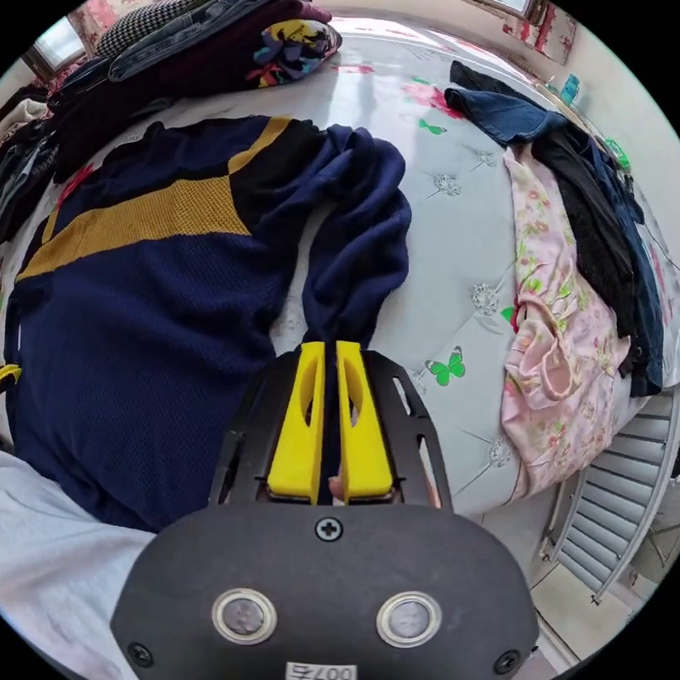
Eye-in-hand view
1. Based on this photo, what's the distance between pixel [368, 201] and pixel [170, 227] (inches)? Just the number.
7.8
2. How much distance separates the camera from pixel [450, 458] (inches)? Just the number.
6.6
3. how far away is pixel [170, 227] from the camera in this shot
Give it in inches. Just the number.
7.1
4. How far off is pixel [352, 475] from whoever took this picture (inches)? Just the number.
2.4
